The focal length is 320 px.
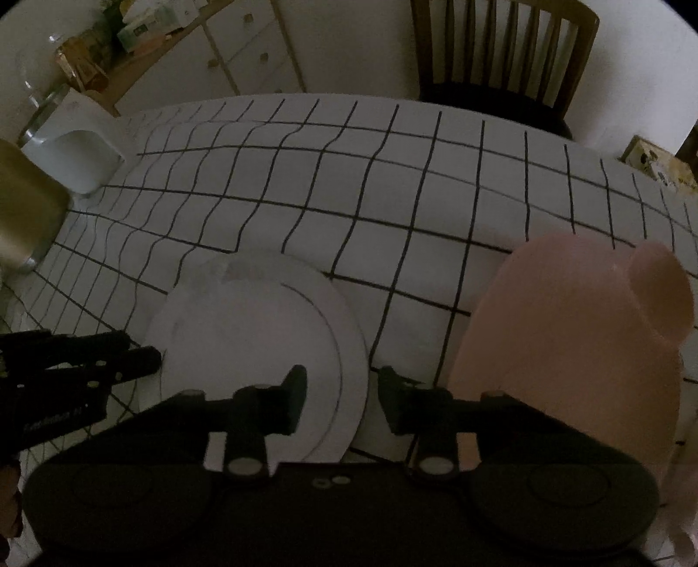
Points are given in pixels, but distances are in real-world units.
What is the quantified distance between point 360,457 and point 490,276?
13.4cm

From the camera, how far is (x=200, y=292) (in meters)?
0.222

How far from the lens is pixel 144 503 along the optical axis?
0.039m

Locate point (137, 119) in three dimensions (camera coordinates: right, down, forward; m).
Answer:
(-0.292, -0.253, 0.347)

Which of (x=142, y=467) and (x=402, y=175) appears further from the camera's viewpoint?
(x=402, y=175)

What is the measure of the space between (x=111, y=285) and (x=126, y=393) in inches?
4.09

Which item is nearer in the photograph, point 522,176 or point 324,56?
point 522,176

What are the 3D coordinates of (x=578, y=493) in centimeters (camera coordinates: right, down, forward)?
(4.2, 3.5, 3.8)

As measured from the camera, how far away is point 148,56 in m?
0.423

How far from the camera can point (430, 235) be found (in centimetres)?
20.7

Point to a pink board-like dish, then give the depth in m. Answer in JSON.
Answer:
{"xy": [576, 349], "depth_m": 0.146}

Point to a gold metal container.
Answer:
(26, 210)

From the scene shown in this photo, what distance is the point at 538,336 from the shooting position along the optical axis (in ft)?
0.490

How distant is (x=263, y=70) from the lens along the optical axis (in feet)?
2.404

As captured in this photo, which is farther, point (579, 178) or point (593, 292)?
point (579, 178)

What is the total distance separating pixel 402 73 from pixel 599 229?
88.9 cm

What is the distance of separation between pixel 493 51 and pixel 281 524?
0.974 metres

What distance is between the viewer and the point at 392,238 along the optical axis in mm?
211

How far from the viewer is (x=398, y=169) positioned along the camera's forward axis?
230 mm
